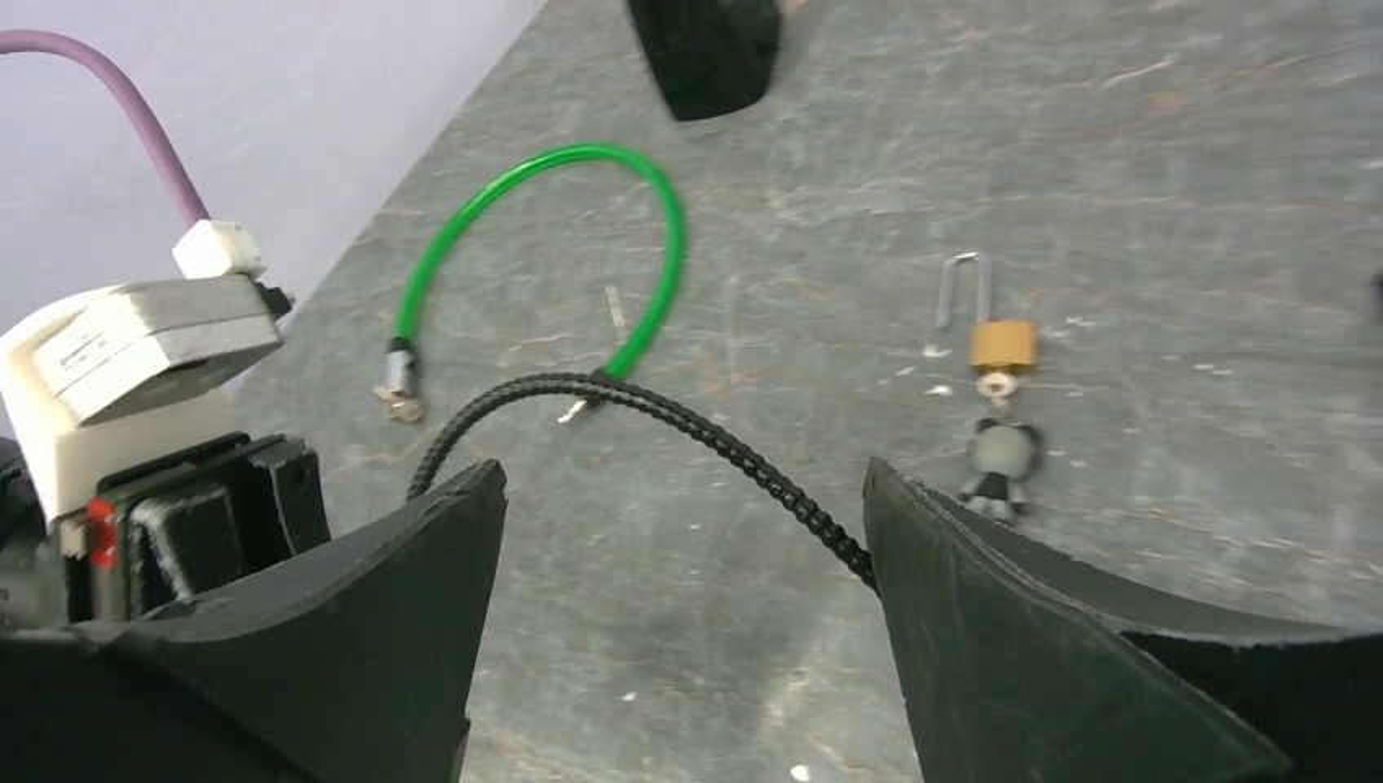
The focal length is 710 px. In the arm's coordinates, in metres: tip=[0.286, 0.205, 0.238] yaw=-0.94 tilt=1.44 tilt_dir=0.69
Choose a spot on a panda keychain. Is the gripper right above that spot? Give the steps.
Panda keychain: at (1005, 444)
Going straight down, the gripper lands at: (888, 661)
Error right in the picture ≈ 0.072 m
Error up in the picture ≈ 0.089 m
Picture right, in the arm's axes = (cos(yaw), sin(yaw)) = (cos(-0.94), sin(-0.94)) = (0.590, -0.808)
Picture up, in the arm's axes = (-sin(yaw), cos(yaw)) = (0.808, 0.590)
Move = error right × picture right + error up × picture up = 0.072 × (0.590, -0.808) + 0.089 × (0.808, 0.590) = (0.114, -0.006) m
New position = tip + move = (0.286, 0.205) + (0.114, -0.006) = (0.400, 0.199) m
Distance to move = √(0.114² + (-0.006)²) = 0.114 m
Lined up (within 0.02 m)? 0.114 ≥ 0.02, so no
